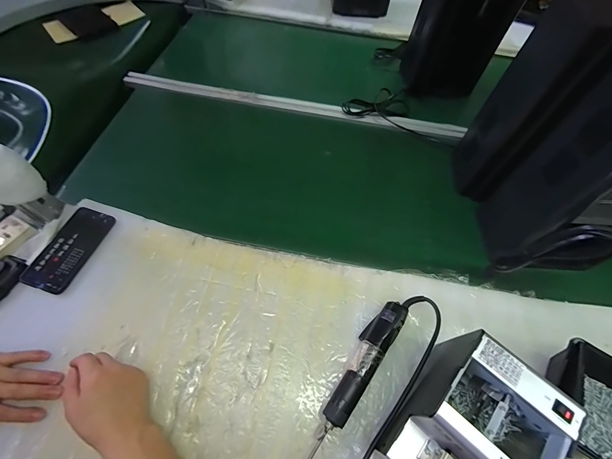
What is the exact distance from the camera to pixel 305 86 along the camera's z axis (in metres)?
1.093

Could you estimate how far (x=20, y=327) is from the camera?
1.538ft

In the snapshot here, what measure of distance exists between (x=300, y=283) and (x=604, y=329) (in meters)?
0.527

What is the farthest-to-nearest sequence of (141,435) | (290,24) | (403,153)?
(290,24), (403,153), (141,435)

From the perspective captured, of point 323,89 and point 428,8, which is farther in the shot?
point 323,89

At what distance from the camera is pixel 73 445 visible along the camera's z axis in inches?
15.71

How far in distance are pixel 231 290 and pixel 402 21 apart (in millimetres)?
1070

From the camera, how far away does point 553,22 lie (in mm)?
459

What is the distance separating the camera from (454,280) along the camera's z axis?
542 mm

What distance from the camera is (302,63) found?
1.054 m

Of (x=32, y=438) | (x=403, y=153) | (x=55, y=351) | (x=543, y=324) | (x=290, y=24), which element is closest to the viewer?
(x=32, y=438)

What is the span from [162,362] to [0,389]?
0.672 feet

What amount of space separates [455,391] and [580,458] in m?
0.206

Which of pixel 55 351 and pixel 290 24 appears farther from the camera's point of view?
pixel 290 24

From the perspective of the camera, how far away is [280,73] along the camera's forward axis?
1.050m

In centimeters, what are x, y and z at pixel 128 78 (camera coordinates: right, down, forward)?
(-47.8, -40.8, 80.5)

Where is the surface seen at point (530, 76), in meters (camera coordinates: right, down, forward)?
(0.368, -0.251, 0.489)

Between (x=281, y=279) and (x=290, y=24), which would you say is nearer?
(x=281, y=279)

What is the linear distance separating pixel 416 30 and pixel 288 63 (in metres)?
0.439

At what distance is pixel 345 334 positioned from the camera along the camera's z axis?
0.488 meters

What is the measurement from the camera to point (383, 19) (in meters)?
1.023

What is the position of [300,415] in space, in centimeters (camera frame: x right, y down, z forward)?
(-0.8, 26.7, 42.9)

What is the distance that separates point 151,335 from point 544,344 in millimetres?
634
